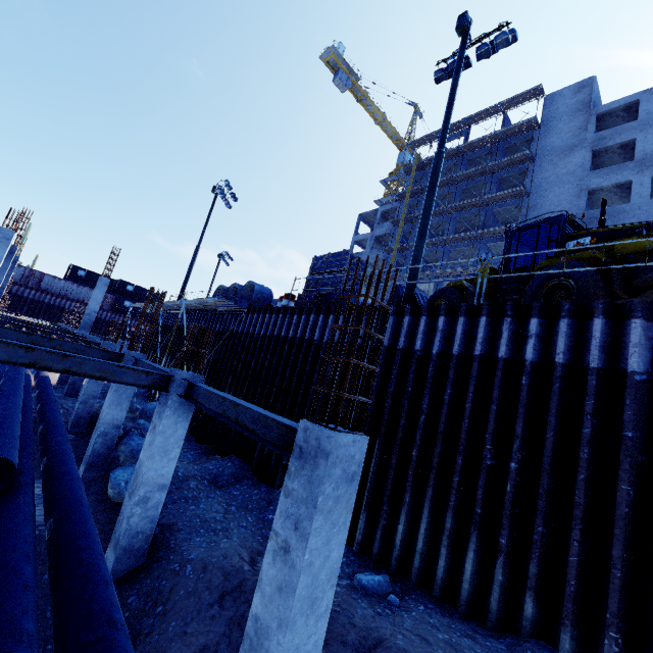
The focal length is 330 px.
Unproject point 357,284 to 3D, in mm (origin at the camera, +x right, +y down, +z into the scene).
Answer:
(1275, -1735, 13375)

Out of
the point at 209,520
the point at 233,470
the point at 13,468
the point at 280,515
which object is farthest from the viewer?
the point at 233,470

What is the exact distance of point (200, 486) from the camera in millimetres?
10141

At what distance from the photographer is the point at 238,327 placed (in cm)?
1568

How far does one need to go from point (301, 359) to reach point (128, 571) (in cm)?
690

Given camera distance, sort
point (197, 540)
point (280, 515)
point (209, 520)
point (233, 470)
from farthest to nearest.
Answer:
point (233, 470)
point (209, 520)
point (197, 540)
point (280, 515)

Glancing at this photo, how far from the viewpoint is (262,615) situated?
11.4 ft

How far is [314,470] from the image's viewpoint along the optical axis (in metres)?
3.58

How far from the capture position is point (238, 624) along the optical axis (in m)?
5.37

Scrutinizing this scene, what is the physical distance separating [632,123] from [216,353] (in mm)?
38532

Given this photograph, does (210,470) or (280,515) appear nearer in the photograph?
(280,515)

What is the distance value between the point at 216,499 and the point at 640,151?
128ft

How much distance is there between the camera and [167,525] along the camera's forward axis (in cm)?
802

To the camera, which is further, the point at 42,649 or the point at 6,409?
the point at 6,409

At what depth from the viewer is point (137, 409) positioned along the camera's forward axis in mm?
16016

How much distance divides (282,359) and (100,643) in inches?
363

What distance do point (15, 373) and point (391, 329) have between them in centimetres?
1528

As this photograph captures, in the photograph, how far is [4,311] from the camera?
68.6ft

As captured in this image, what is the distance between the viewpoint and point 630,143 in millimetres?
28500

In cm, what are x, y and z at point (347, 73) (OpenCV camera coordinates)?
(341, -4114, 5319)

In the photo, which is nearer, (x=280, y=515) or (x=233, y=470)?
(x=280, y=515)

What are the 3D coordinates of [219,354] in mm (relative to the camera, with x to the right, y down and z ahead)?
(-5276, 1388, 16156)

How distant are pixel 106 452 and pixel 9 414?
3.21 m
